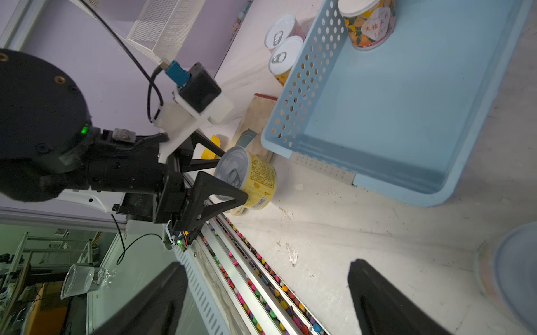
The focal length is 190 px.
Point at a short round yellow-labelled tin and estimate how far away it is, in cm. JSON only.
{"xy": [368, 15], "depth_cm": 26.2}
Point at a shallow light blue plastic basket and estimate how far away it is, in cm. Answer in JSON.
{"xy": [383, 112], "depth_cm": 26.3}
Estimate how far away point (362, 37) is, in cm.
29.4
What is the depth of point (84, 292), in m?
0.593
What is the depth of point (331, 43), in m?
0.315
